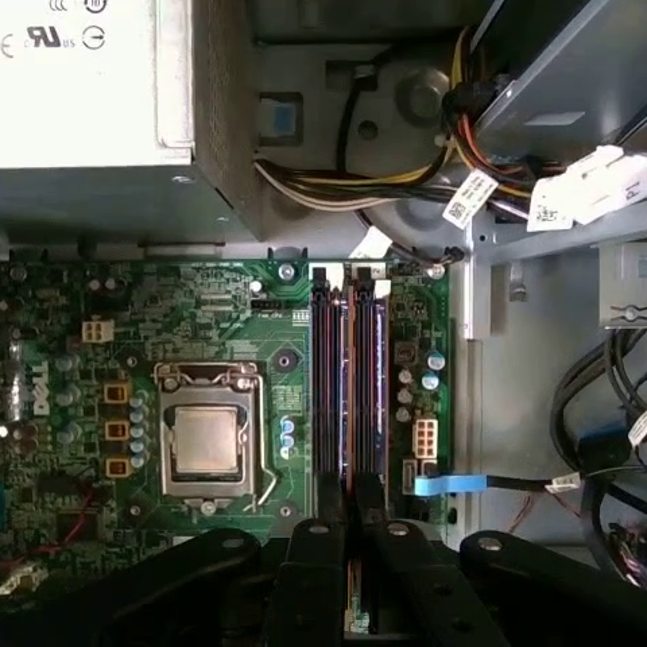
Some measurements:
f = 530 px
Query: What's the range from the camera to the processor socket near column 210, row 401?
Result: Maybe 25.9 centimeters.
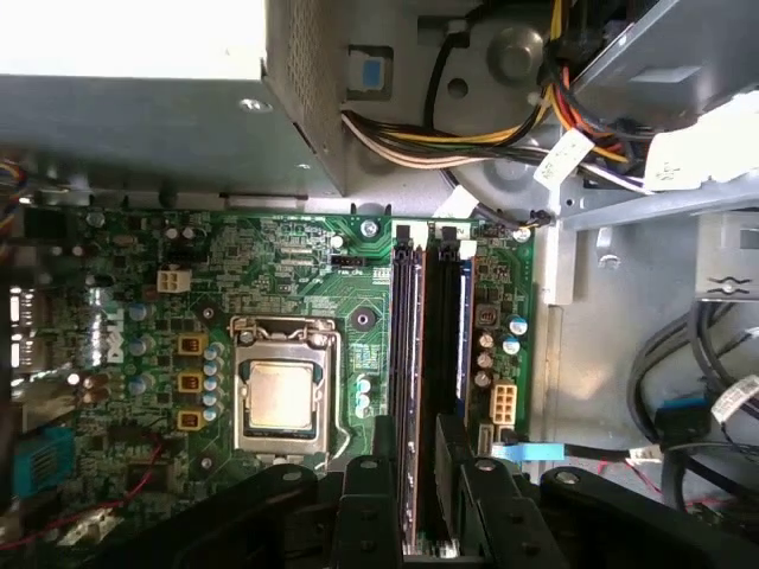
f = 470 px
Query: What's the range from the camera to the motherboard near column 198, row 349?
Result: Maybe 22.2 centimeters.
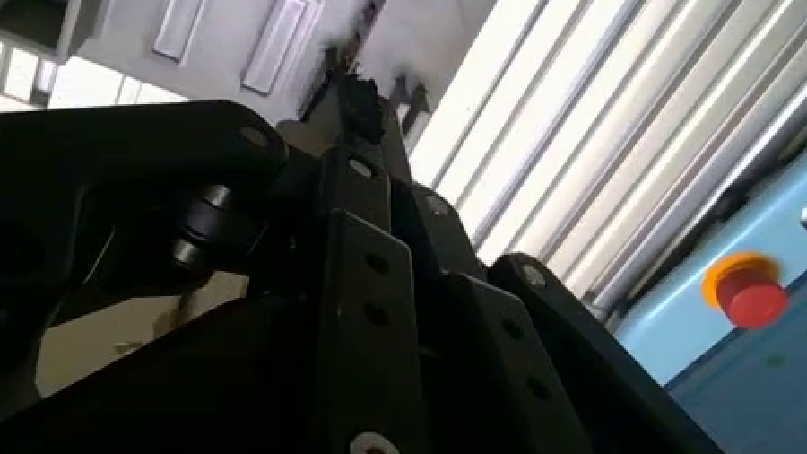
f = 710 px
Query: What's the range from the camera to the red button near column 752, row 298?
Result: Maybe 33.8 centimeters.
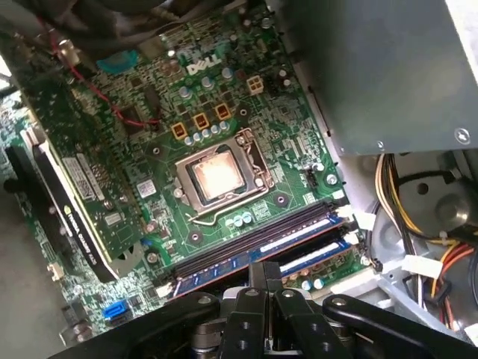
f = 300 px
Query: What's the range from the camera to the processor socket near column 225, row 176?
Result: Maybe 23.0 centimeters.
